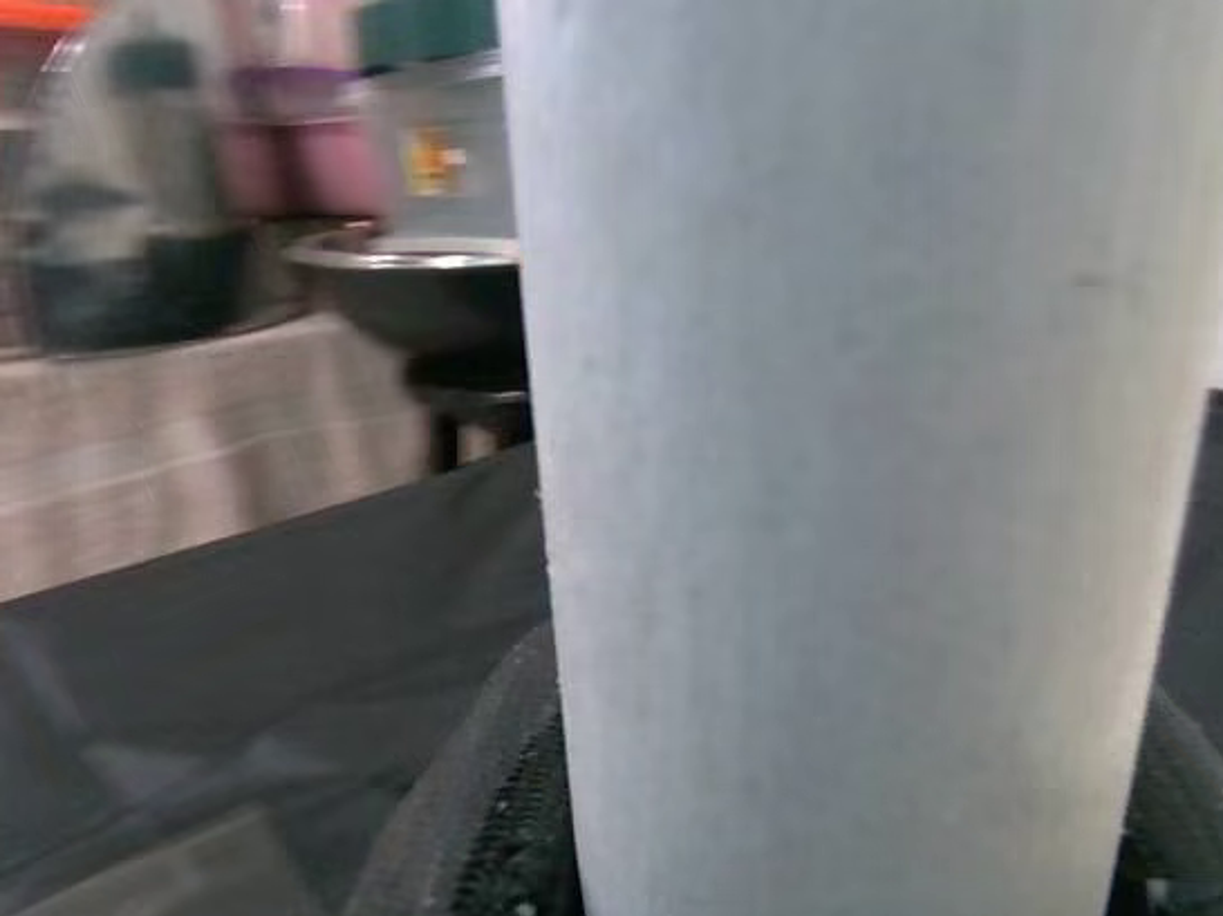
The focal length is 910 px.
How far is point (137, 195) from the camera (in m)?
0.89
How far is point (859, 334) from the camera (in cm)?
4.7
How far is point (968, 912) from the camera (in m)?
0.06
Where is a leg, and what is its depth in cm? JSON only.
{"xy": [876, 449], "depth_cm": 4.9}
